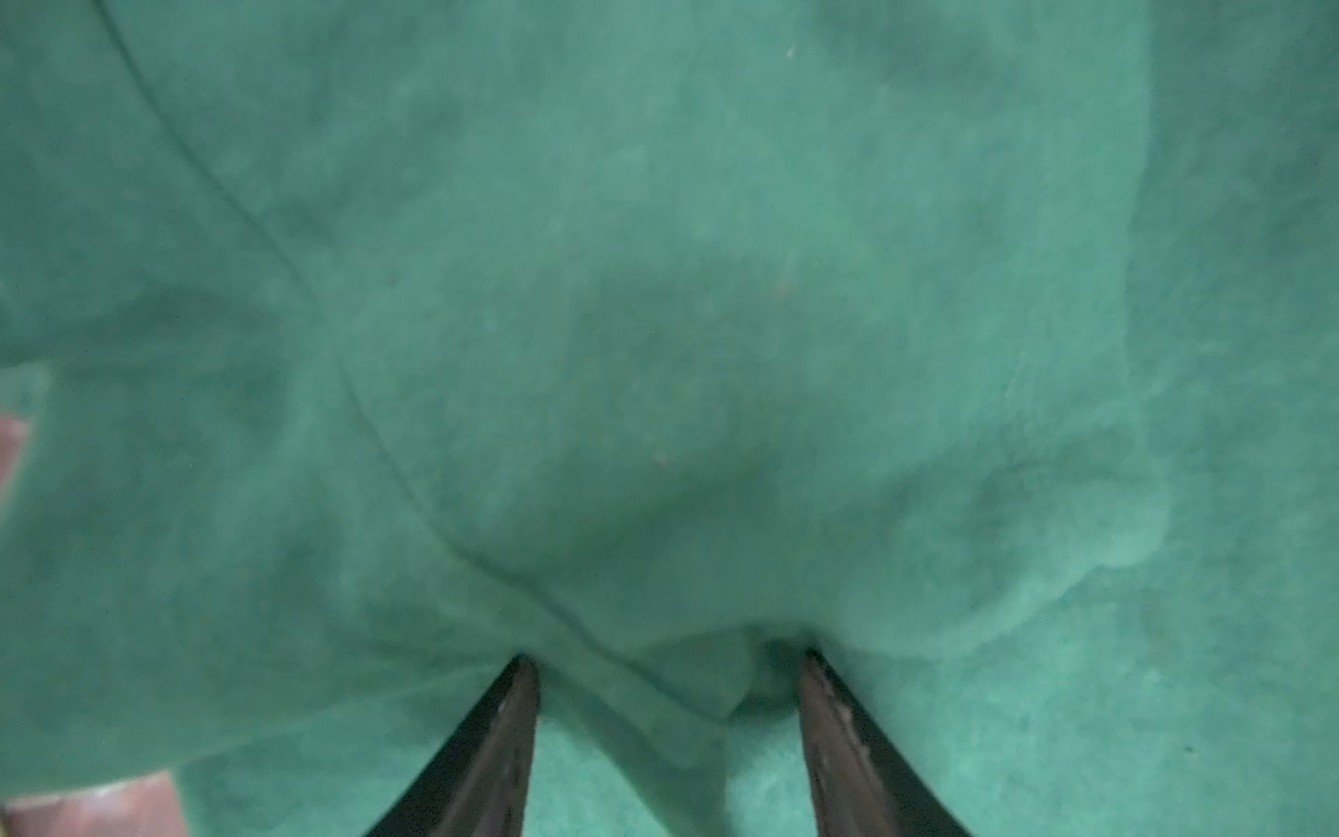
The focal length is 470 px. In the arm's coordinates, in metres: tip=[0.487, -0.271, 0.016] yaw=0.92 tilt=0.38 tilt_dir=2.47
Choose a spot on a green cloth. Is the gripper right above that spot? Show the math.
Green cloth: at (644, 341)
Going straight down, the gripper lands at: (662, 677)
Offset right in the picture ≈ -0.004 m
Offset up in the picture ≈ 0.065 m
Picture right, in the arm's axes = (cos(yaw), sin(yaw)) = (cos(0.92), sin(0.92)) = (0.606, 0.796)
Picture up, in the arm's axes = (-sin(yaw), cos(yaw)) = (-0.796, 0.606)
Move = offset right * picture right + offset up * picture up = -0.004 * (0.606, 0.796) + 0.065 * (-0.796, 0.606) = (-0.054, 0.036) m
New position = tip + move = (0.487, -0.271) + (-0.054, 0.036) = (0.433, -0.235) m
Length of the move = sqrt((-0.054)^2 + 0.036^2) = 0.065 m
Lined up (within 0.02 m)? 0.065 >= 0.02, so no
